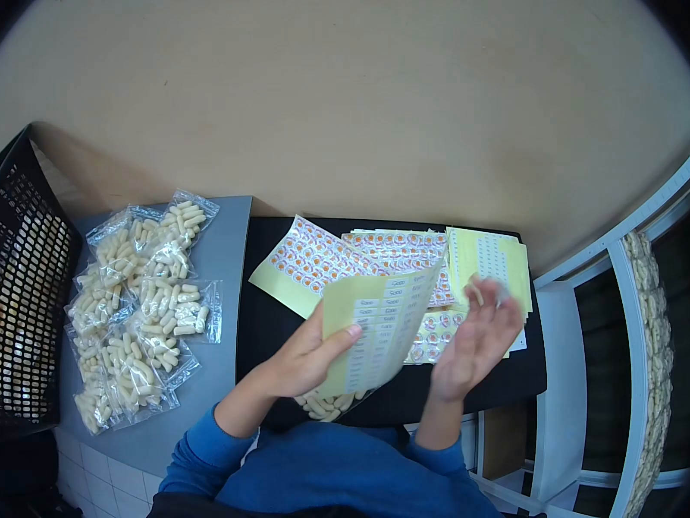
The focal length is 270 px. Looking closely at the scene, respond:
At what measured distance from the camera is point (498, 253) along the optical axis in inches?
20.65

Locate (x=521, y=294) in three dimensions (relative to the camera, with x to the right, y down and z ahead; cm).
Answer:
(39.9, 7.5, 49.8)

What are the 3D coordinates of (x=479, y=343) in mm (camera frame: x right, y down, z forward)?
(125, 76, 214)

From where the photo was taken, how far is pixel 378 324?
0.736ft

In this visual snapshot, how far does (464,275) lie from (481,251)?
7.7 cm

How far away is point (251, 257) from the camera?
473 millimetres

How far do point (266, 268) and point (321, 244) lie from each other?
0.109m

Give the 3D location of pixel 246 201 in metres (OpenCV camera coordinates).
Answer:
(-0.173, -0.104, 0.442)

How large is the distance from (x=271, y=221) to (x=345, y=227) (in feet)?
0.469

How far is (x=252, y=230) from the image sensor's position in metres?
0.484

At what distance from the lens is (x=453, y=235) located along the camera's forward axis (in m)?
0.520

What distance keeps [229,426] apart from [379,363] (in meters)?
0.167

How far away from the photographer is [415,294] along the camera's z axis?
0.719 ft

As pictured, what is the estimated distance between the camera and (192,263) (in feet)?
1.239

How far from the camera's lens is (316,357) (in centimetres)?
19.6

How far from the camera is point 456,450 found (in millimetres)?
258
